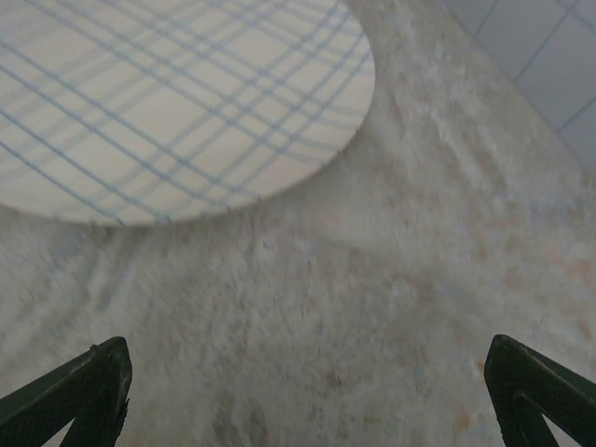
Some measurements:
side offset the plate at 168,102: left 7.5 cm
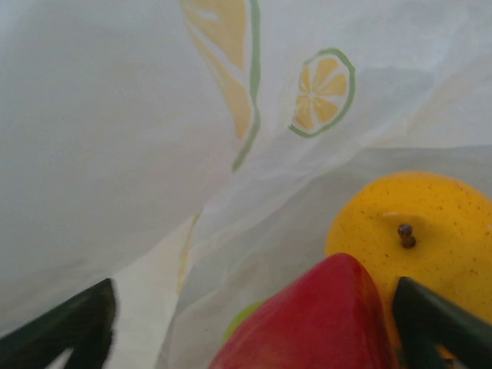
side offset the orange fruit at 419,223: right 6.4 cm
